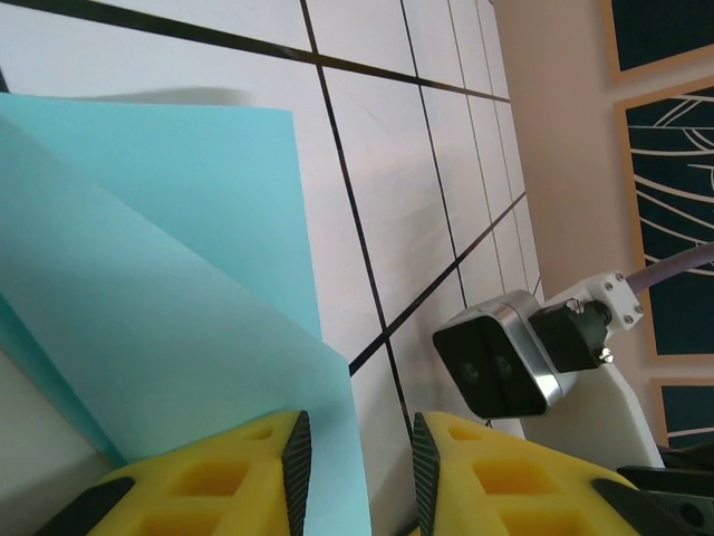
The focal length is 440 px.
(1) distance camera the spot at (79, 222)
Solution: 2.6 inches
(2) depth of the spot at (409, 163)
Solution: 8.2 inches
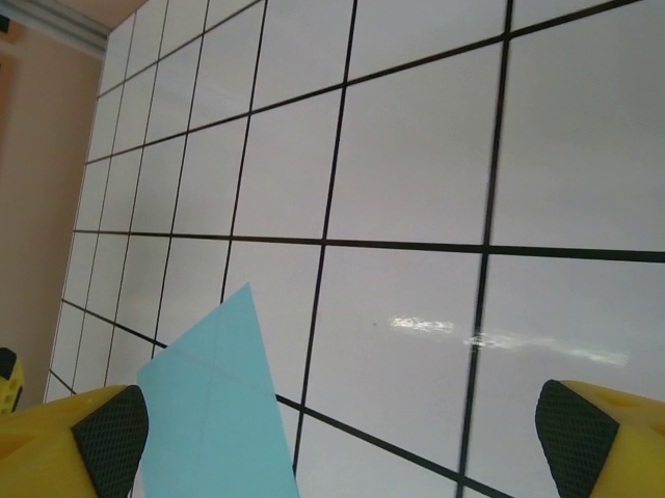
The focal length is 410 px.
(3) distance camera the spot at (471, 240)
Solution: 7.3 inches
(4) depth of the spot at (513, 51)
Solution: 7.3 inches
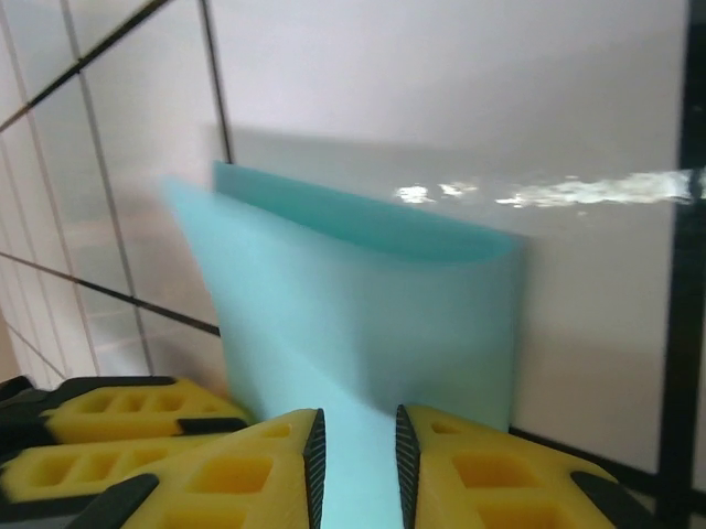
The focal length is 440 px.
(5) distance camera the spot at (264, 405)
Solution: 5.4 inches
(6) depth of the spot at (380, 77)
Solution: 3.0 inches
